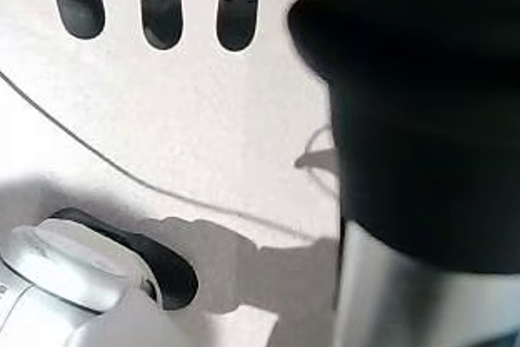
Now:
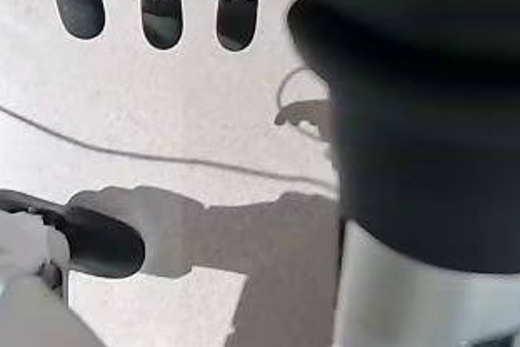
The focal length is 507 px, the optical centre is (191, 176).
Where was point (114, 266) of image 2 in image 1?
[170, 295]
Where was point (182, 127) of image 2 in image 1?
[241, 165]
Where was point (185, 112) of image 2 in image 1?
[245, 151]
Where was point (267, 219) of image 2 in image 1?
[317, 262]
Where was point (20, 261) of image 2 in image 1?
[127, 274]
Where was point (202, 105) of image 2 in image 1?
[261, 146]
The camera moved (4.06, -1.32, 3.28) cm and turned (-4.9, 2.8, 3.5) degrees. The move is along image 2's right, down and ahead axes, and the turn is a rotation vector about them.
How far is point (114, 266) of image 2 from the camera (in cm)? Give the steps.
In image 1: (170, 295)
Lens distortion: small
With the camera's turn undone = (170, 295) rotated by (4.9, -2.8, -3.5) degrees = (152, 252)
Shift in x = 152 - 114 = 38 px
Pixels from centre = 152 - 191 = -39 px
Depth = (focal length * move right - pixels from centre * move ahead) / shift = (507 * 4.06 - (-39) * 3.28) / 38 = (2058.42 - (-127.92)) / 38 = 2186.34 / 38 = 57.5 cm
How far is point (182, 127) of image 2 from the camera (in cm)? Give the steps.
In image 1: (241, 165)
Lens distortion: small
With the camera's turn undone = (241, 165) rotated by (4.9, -2.8, -3.5) degrees = (214, 119)
Shift in x = 214 - 182 = 32 px
Pixels from centre = 214 - 191 = 23 px
Depth = (focal length * move right - pixels from centre * move ahead) / shift = (507 * 4.06 - 23 * 3.28) / 32 = (2058.42 - 75.44) / 32 = 1982.98 / 32 = 62.0 cm
